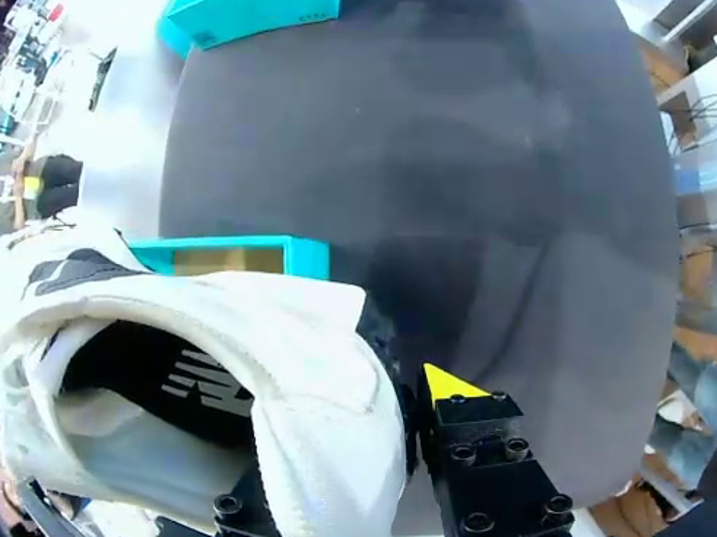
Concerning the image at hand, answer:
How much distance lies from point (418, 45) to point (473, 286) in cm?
39.8

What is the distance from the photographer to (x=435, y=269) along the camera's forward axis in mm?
420

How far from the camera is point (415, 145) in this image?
41.4 cm

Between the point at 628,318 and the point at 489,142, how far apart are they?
15.19 inches

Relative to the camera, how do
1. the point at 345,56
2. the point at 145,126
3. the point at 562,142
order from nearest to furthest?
the point at 562,142
the point at 345,56
the point at 145,126

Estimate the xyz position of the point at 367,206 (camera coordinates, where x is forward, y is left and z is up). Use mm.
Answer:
(430, -12, 87)

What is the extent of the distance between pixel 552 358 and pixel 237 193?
56.2 centimetres

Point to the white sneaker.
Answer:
(297, 380)

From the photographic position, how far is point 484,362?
41.5cm

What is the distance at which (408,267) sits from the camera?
0.425 meters

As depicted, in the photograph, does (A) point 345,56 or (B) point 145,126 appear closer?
(A) point 345,56

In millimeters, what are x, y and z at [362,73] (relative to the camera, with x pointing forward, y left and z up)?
(420, 1, 307)

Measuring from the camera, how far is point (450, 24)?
0.391 meters

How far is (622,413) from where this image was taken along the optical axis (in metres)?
0.375

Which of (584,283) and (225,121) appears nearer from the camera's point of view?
(584,283)

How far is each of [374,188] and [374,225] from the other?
0.052 meters

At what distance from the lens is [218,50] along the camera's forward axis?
460 mm

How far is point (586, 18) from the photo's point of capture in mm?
336
